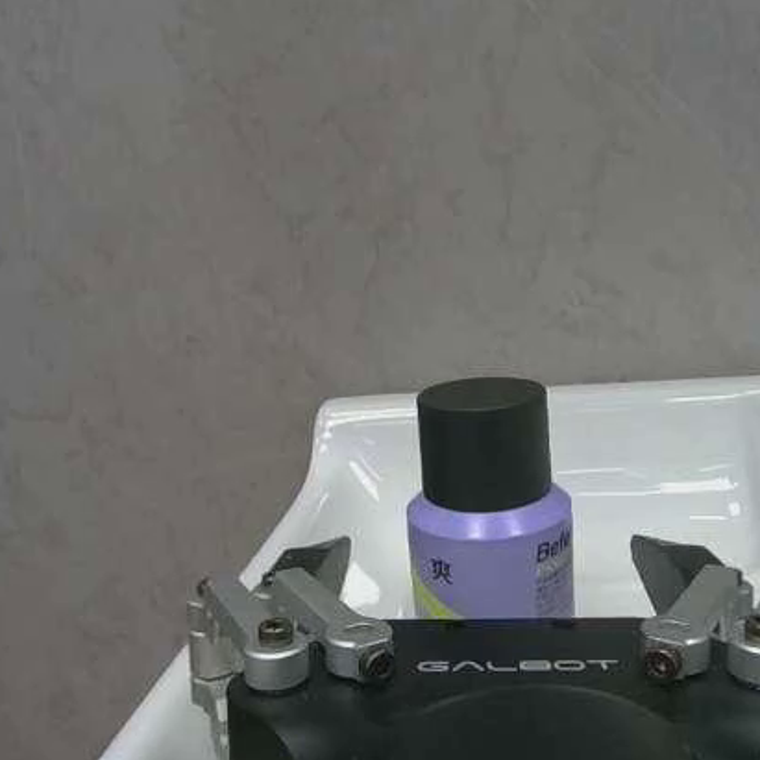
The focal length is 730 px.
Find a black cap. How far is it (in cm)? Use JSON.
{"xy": [483, 426], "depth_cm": 18.1}
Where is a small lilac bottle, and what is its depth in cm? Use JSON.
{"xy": [487, 518], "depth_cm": 18.2}
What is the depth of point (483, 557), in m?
0.181
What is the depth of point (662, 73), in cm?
34.7
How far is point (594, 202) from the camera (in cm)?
36.5
